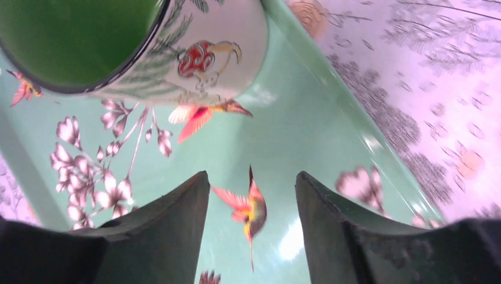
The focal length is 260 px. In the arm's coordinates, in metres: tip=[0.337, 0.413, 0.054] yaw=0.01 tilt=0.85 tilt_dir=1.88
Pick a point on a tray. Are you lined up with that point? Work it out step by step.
Tray: at (310, 132)
Going straight down, the gripper lands at: (271, 165)
Gap right in the image ≈ 0.028 m
Gap up in the image ≈ 0.024 m
Image right, in the arm's axes = (cos(yaw), sin(yaw)) = (cos(0.01), sin(0.01)) = (1.000, 0.010)
Image up, in the arm's axes = (-sin(yaw), cos(yaw)) = (-0.010, 1.000)
Move = gap right × image right + gap up × image up = 0.028 × (1.000, 0.010) + 0.024 × (-0.010, 1.000) = (0.028, 0.024) m
New position = tip + move = (0.337, 0.413) + (0.028, 0.024) = (0.365, 0.437) m
Distance to move = √(0.028² + 0.024²) = 0.037 m
Lined up (within 0.02 m)? 0.037 ≥ 0.02, so no
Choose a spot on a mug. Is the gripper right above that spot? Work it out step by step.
Mug: at (148, 51)
Going straight down, the gripper lands at: (271, 165)
Gap right in the image ≈ -0.015 m
Gap up in the image ≈ 0.055 m
Image right, in the arm's axes = (cos(yaw), sin(yaw)) = (cos(0.01), sin(0.01)) = (1.000, 0.010)
Image up, in the arm's axes = (-sin(yaw), cos(yaw)) = (-0.010, 1.000)
Move = gap right × image right + gap up × image up = -0.015 × (1.000, 0.010) + 0.055 × (-0.010, 1.000) = (-0.016, 0.055) m
New position = tip + move = (0.337, 0.413) + (-0.016, 0.055) = (0.321, 0.468) m
Distance to move = √((-0.016)² + 0.055²) = 0.057 m
Lined up (within 0.02 m)? 0.057 ≥ 0.02, so no
